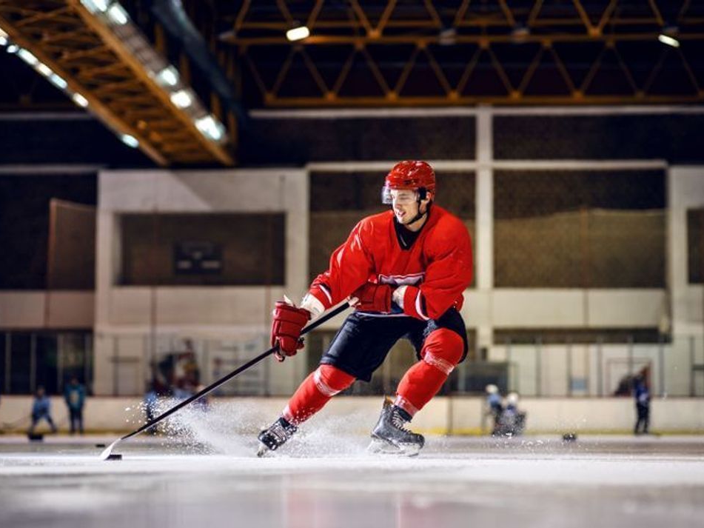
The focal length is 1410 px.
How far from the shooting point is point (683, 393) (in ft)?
93.8

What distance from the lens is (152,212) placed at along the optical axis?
31.6 metres

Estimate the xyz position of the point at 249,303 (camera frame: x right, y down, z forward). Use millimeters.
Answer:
(-2256, 866, 31243)

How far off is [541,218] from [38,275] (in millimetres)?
11678

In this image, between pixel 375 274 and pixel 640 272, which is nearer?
pixel 375 274

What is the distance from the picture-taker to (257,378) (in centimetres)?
2905

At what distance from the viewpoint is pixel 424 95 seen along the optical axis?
31853mm

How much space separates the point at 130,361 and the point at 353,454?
21.8 meters

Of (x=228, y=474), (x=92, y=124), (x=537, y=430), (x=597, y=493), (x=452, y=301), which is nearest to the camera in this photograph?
(x=597, y=493)

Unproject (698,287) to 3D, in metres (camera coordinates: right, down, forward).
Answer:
(7.28, 0.50, 29.71)

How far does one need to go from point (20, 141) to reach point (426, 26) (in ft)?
35.5

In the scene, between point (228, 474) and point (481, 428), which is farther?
point (481, 428)

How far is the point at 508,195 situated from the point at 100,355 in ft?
31.6

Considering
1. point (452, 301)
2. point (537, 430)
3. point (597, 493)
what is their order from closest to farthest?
1. point (597, 493)
2. point (452, 301)
3. point (537, 430)

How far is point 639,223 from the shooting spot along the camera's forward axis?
29851mm

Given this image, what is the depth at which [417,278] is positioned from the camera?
27.9 ft

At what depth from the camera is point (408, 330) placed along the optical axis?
878 cm

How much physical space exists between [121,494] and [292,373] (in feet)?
76.5

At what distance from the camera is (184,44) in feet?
79.3

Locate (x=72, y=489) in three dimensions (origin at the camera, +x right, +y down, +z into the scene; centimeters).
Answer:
(-112, 90, 564)

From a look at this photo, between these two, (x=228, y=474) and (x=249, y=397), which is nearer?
(x=228, y=474)

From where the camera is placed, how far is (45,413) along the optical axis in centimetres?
2823

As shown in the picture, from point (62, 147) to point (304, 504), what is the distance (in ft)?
95.2
